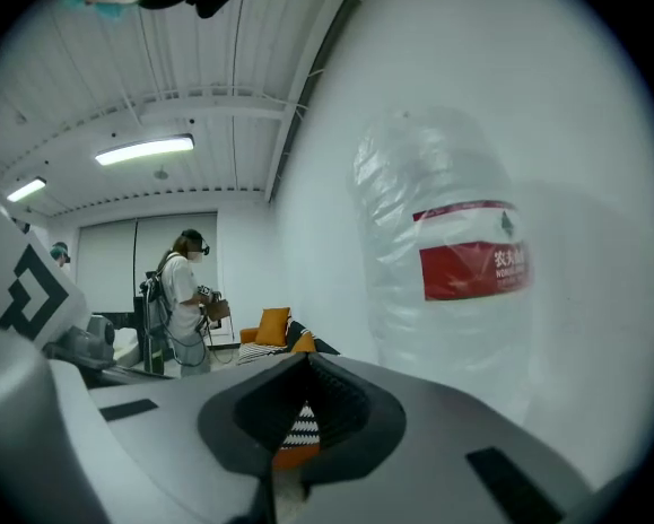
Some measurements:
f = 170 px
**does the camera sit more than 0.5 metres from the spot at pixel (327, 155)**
yes

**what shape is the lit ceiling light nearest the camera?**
Long, narrow bar

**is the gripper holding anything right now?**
Nothing visible between the jaws

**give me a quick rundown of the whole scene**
It's a wide fisheye view of a bright white room with a beamed ceiling and strip lights, with a grey and black gripper across the bottom. A large clear plastic container with a red label is on the right, against a white wall. In the background, a person in a white shirt wears a headset and a backpack with cables, near some orange and black-and-white cushions.

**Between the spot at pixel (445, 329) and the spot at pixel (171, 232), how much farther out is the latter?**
~2.19 metres

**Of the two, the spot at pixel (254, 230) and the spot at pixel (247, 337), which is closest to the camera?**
the spot at pixel (247, 337)

